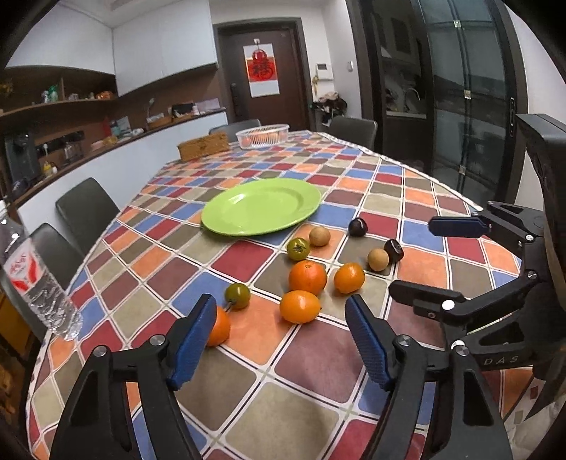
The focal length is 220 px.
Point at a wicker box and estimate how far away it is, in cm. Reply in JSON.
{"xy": [203, 145], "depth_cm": 94.2}
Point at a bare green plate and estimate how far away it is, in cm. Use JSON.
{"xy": [262, 205], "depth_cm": 40.4}
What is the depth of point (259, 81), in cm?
197.0
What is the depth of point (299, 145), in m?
0.866
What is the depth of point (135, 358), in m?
0.062
